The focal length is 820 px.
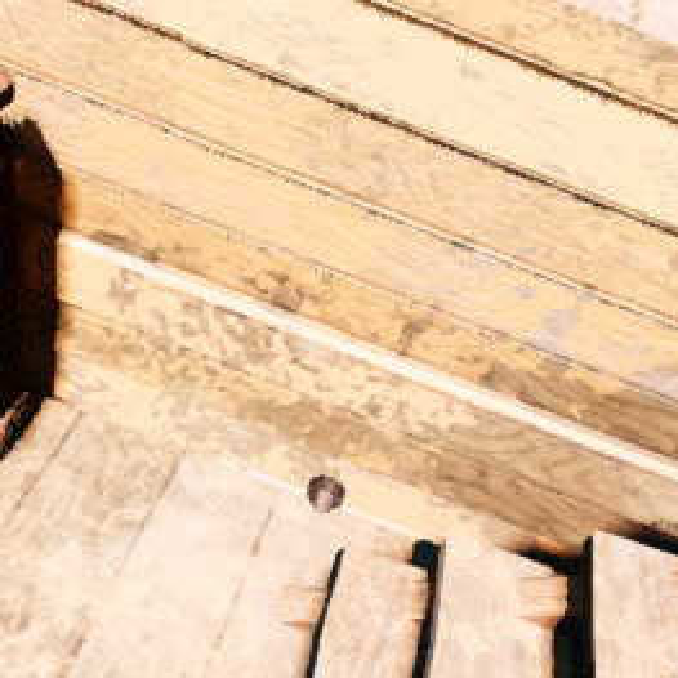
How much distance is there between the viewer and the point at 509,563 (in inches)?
78.8

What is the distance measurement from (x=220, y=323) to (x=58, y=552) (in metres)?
0.75

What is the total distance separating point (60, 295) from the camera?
2.25 m

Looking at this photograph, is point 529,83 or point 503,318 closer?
point 529,83

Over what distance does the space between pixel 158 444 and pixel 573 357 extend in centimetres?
125

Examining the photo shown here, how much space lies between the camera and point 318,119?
173 centimetres

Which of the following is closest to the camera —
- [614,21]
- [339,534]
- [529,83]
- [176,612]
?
[614,21]

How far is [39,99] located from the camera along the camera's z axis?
1.87m

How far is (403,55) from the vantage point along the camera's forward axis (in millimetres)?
1592

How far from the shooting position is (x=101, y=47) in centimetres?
174

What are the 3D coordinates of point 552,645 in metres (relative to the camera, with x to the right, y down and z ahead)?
(0.49, 0.70, 1.88)

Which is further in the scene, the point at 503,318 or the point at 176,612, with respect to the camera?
the point at 176,612

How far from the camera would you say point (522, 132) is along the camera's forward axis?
163cm

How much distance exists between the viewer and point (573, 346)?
6.37 ft

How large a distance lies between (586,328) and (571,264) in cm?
19

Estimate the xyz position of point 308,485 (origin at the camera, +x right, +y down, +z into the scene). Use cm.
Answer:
(-10, 45, 252)

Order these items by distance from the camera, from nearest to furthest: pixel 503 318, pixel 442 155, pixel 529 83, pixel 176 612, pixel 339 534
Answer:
1. pixel 529 83
2. pixel 442 155
3. pixel 503 318
4. pixel 176 612
5. pixel 339 534

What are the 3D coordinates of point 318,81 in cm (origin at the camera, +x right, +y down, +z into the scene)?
(-4, -51, 166)

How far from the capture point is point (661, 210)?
1659 millimetres

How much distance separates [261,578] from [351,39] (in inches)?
56.6

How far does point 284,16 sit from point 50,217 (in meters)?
0.87

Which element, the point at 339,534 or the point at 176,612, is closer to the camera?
the point at 176,612

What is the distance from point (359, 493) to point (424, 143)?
3.92ft
